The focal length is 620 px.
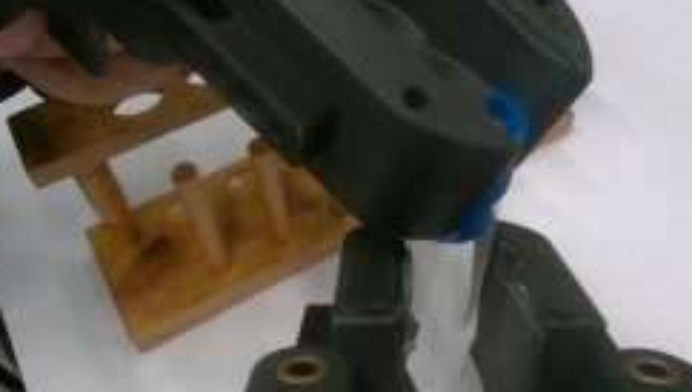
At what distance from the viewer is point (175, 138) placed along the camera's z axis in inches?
13.88

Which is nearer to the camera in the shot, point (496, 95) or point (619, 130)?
point (496, 95)

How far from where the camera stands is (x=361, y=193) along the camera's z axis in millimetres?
81

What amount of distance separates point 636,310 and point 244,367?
0.547 feet

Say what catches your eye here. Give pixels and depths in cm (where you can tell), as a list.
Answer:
- clear tube (438, 356)
- blue cap (513, 113): 7.8 cm

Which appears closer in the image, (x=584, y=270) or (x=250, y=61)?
(x=250, y=61)

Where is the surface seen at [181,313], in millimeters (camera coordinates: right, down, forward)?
(-68, 49, 259)

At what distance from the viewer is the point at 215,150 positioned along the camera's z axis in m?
0.343

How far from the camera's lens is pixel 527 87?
0.080m

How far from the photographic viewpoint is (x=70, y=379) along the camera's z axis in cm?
25.9

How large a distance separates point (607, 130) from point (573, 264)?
0.311 feet

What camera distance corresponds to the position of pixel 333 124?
0.078 meters

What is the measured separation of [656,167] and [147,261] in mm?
251

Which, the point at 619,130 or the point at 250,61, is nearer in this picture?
the point at 250,61

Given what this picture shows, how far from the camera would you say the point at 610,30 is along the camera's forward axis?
0.389 metres

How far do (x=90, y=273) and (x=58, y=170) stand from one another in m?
0.087

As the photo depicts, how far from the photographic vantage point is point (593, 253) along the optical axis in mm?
277

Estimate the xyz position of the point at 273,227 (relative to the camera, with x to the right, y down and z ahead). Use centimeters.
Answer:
(-3.1, 1.4, 27.0)
